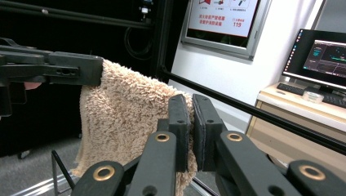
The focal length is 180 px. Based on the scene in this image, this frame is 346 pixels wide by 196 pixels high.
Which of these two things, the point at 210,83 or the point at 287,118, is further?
the point at 210,83

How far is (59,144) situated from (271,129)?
1.662 meters

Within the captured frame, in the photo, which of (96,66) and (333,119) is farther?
(333,119)

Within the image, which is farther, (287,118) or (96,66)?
(287,118)

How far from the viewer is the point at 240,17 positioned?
1.145 metres

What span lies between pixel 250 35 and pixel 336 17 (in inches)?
30.92

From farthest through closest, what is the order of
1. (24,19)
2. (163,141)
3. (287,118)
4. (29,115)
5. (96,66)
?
(29,115) → (287,118) → (24,19) → (96,66) → (163,141)

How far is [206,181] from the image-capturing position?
133.9cm

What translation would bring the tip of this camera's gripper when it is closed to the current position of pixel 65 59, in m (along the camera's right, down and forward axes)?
(-0.092, -0.037, 0.025)

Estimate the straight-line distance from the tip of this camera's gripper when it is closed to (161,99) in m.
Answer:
0.034

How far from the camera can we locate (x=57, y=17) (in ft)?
2.888

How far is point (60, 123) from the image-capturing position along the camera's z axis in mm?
1365

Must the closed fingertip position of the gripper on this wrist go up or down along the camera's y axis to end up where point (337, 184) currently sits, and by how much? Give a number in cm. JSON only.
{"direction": "down", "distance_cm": 1.7}

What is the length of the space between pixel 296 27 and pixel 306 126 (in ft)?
2.414

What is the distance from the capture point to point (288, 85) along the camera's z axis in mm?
1303

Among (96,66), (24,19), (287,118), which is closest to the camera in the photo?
(96,66)

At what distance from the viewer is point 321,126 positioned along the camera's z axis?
0.966 m

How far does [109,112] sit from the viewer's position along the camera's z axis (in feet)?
0.530

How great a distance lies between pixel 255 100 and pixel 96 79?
121.1 centimetres

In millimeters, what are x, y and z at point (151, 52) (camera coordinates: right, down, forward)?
(-171, -365, 1433)

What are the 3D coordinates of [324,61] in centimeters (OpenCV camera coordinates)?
(106.0, -25.2, 122.3)

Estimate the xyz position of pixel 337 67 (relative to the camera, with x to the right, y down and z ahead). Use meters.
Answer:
(1.107, -0.205, 1.184)

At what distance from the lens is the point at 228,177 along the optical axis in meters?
0.067

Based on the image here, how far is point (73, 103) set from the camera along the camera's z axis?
137.5 cm

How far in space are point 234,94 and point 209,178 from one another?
676mm

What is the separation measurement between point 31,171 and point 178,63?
53.40 inches

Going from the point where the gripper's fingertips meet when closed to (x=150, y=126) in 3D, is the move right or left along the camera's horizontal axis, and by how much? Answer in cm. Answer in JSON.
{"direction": "left", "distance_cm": 2.8}
